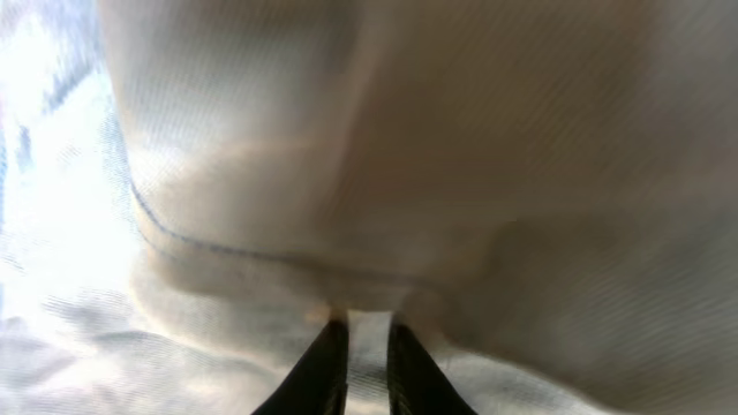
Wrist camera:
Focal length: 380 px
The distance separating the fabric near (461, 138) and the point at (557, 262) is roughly 3.4 cm.
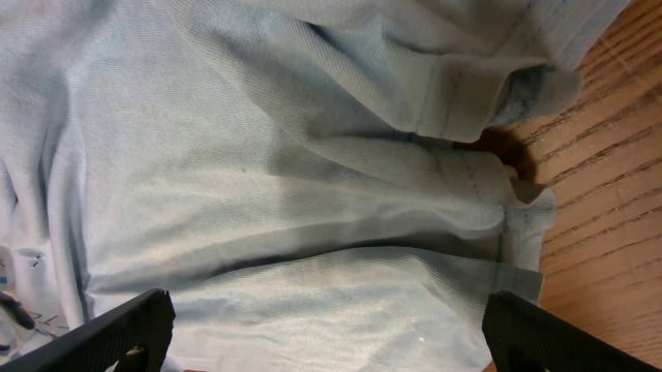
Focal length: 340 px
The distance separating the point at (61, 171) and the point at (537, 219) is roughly 22.1 cm.
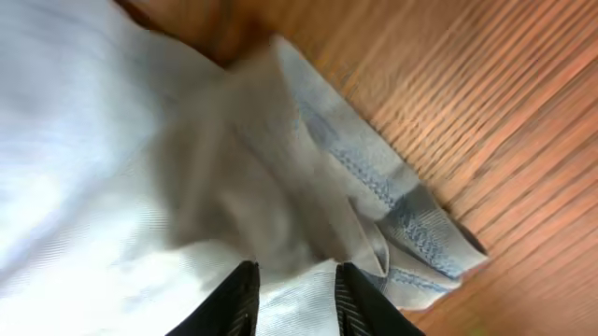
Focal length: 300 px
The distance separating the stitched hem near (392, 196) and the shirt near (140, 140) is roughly 8.6 cm.
